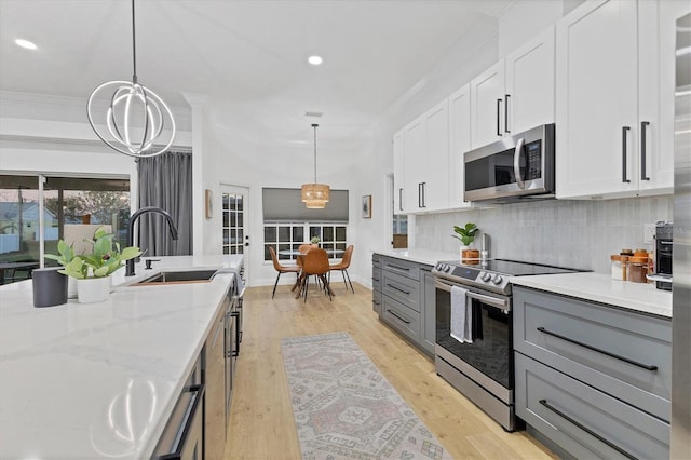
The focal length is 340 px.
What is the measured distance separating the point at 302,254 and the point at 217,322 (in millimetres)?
4149

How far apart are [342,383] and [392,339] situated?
43.3 inches

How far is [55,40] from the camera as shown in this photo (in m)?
3.15

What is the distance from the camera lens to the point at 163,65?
3.66 meters

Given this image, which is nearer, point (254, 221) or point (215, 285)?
point (215, 285)

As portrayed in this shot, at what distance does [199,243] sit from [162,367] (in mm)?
4202

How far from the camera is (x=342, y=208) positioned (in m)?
7.18

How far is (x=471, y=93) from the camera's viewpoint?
2.79 m

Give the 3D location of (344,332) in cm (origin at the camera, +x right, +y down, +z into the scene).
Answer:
(-1, 114, 380)

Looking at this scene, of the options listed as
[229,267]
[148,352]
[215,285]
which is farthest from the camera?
[229,267]

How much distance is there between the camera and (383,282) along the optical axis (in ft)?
12.8

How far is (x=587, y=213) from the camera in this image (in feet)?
7.04

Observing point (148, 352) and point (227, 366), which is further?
point (227, 366)

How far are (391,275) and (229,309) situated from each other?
2.01m

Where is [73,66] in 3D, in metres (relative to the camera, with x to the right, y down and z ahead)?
(-2.92, -1.76, 3.65)

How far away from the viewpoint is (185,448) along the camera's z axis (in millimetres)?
784

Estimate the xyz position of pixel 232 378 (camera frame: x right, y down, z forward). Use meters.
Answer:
(-0.77, 1.02, 2.33)

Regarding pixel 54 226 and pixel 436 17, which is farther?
pixel 54 226

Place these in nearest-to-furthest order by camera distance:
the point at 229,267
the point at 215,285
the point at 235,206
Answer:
the point at 215,285, the point at 229,267, the point at 235,206

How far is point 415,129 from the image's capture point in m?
3.76

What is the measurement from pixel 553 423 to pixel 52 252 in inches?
238

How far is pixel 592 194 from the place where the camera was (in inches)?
71.6

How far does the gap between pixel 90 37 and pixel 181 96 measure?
1.40 meters
